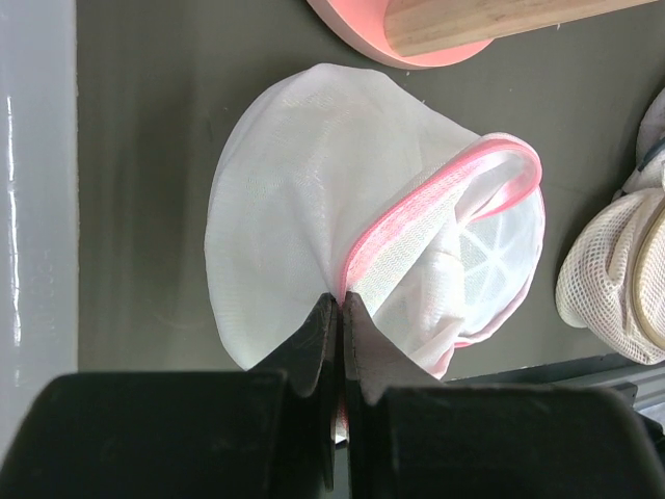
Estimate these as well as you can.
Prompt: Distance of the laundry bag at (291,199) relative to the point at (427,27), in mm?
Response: 100

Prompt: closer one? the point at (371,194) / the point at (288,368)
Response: point at (288,368)

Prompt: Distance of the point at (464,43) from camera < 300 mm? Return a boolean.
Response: True

